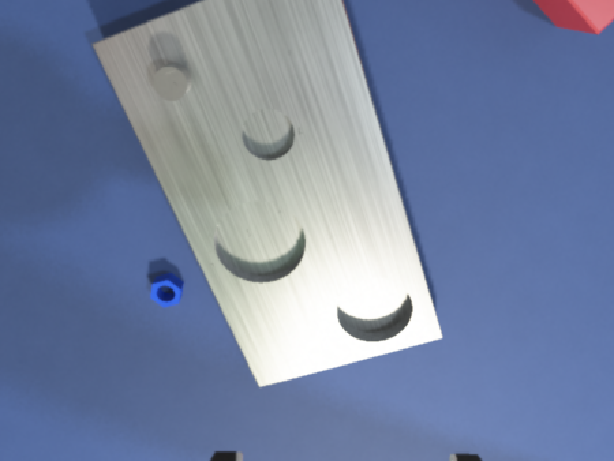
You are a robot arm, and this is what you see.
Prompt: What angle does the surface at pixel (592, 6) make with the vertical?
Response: Around 90 deg

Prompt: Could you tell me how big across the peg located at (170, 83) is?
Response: Around 12 mm

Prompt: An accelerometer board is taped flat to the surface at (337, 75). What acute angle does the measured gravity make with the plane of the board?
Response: Around 90 deg

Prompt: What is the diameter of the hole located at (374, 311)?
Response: Around 33 mm

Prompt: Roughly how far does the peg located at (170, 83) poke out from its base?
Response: Around 8 mm

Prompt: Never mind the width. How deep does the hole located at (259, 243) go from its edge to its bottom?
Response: Around 6 mm

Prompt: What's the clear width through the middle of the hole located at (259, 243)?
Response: Around 38 mm

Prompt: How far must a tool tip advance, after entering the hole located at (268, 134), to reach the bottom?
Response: Around 4 mm

